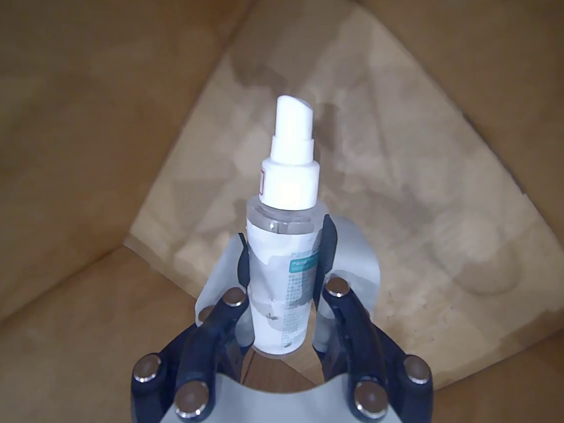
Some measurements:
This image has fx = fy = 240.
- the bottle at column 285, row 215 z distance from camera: 0.098 m.
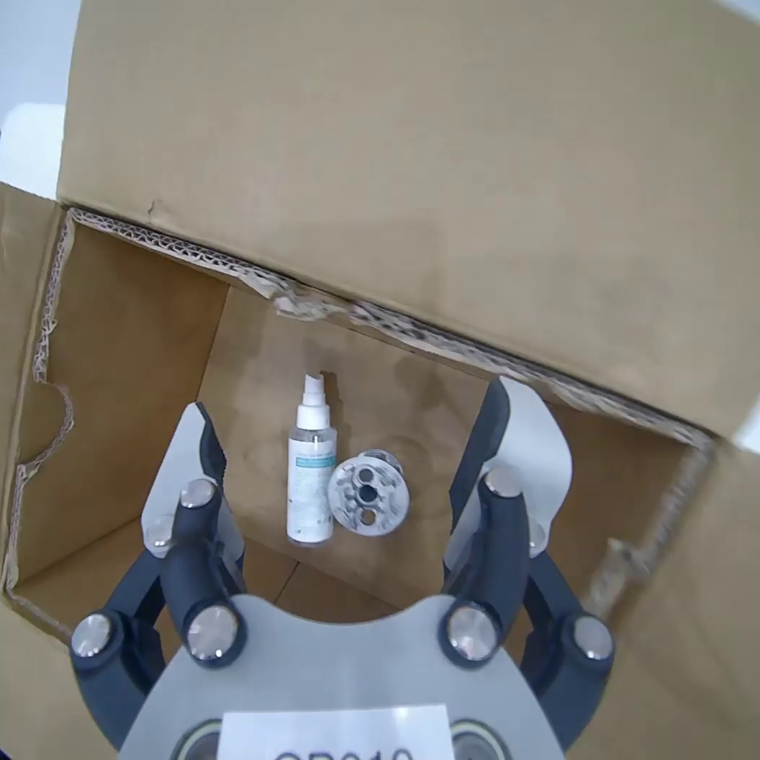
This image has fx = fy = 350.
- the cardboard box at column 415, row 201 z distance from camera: 0.121 m.
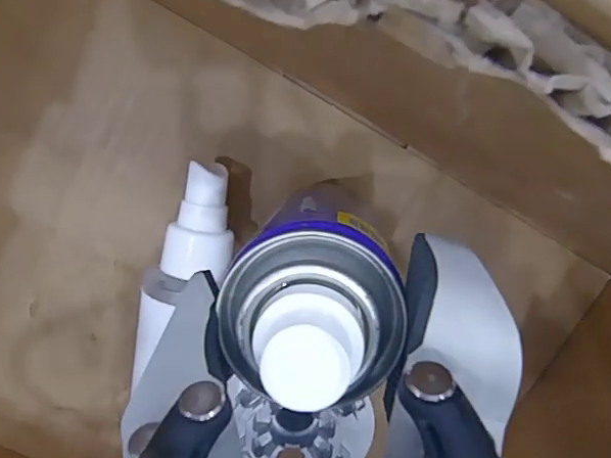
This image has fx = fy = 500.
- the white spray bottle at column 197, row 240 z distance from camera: 0.188 m.
